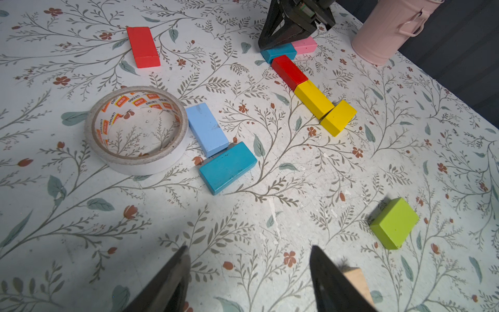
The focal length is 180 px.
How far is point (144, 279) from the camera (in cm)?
14.4
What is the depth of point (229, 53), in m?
0.293
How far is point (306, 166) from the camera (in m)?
0.231
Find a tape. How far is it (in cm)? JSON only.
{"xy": [134, 129], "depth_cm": 19.9}
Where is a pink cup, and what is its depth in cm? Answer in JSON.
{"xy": [388, 30], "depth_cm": 33.6}
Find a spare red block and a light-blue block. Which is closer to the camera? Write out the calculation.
Spare red block: at (143, 45), depth ≈ 23.5 cm
Light-blue block: at (206, 129), depth ≈ 20.3 cm
Depths: 20.3 < 23.5
Closer to the camera: light-blue block
